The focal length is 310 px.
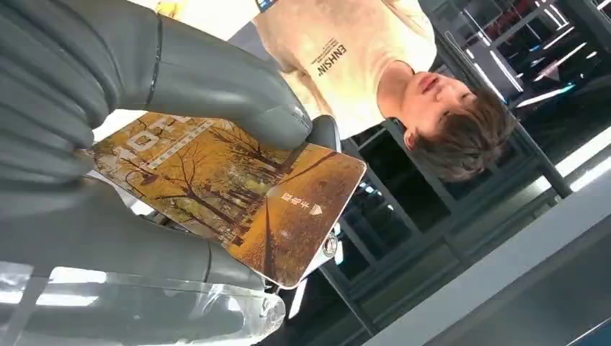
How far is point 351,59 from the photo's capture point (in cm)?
78.6

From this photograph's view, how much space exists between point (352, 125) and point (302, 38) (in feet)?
0.850

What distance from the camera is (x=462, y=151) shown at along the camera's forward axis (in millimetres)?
675

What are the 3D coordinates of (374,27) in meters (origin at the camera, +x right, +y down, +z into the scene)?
(0.170, -0.370, 0.774)

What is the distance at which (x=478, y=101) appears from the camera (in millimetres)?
673

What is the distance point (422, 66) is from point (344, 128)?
0.265m

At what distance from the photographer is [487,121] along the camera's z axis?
65.8 cm

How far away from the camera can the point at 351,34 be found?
0.777 m

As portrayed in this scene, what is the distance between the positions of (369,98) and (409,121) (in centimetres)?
12.5

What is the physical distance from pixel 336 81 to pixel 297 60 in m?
0.113

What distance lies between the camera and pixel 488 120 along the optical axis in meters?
0.659

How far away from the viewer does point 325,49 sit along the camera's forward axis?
0.789 m

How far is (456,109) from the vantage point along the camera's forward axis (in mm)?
679

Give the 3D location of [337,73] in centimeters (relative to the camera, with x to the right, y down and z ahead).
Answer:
(8.0, -26.1, 79.6)

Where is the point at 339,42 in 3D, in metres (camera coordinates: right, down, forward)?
(0.083, -0.334, 0.783)

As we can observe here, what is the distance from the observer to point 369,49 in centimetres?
77.8
